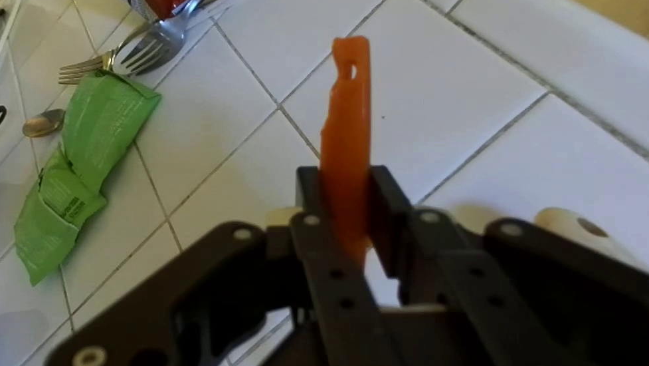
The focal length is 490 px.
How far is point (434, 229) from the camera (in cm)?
12.2
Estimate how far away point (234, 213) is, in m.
0.311
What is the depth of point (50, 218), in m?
0.392
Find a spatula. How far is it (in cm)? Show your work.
Location: (350, 113)
Edge pixels: (320, 151), (370, 151)
Apparent size = 370 − 320 = 50 px
Actual size ≈ 1.6 cm
Depth = focal length × actual size / apparent size = 490 × 1.6 / 50 = 15.7 cm
